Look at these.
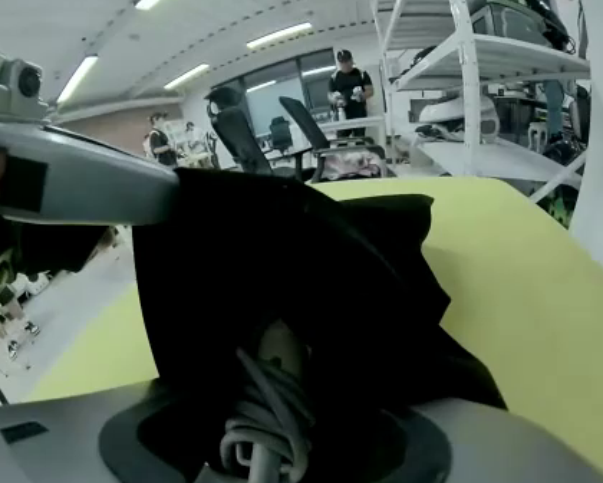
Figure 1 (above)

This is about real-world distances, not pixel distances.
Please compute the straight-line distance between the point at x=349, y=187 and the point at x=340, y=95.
248.7 cm
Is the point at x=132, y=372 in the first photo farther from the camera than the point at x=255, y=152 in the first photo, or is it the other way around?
the point at x=255, y=152 in the first photo
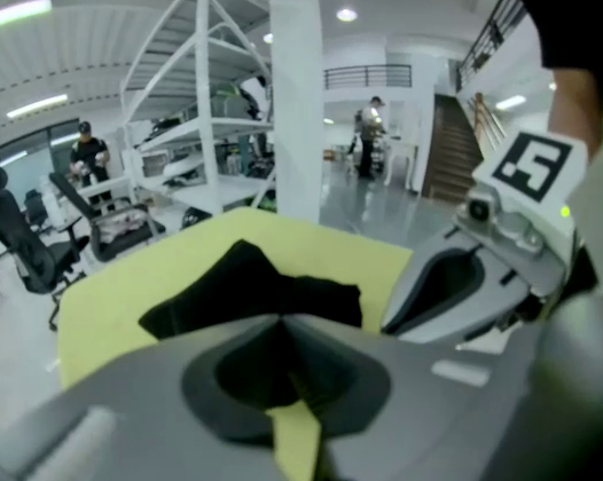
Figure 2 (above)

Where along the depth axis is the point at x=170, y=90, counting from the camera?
82.7 cm
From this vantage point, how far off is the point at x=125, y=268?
27.7 cm
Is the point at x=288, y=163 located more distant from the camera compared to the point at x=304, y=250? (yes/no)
yes
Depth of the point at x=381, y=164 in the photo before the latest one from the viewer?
108.2 cm
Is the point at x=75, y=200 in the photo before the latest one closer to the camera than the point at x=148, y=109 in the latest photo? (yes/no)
yes
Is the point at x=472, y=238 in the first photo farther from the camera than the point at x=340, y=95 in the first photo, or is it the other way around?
the point at x=340, y=95 in the first photo
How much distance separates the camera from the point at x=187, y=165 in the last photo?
103.0 cm
